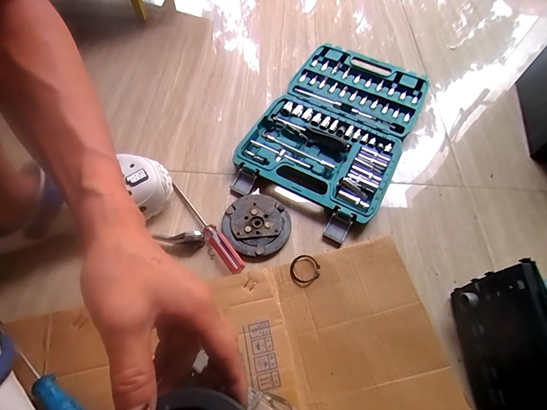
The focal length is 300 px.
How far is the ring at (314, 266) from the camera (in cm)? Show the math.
Edges: (304, 254), (304, 285)
Real size: about 4.3 cm
Size in pixels = 285 - 254 = 31 px
Depth = focal length * real size / size in pixels = 300 * 4.3 / 31 = 41.6 cm
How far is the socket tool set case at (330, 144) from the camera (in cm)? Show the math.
Edges: (403, 69), (323, 236)
Real size: about 32.1 cm
Size in pixels = sqrt((403 - 323)^2 + (236 - 69)^2) = 185 px
Depth = focal length * real size / size in pixels = 300 * 32.1 / 185 = 52.1 cm
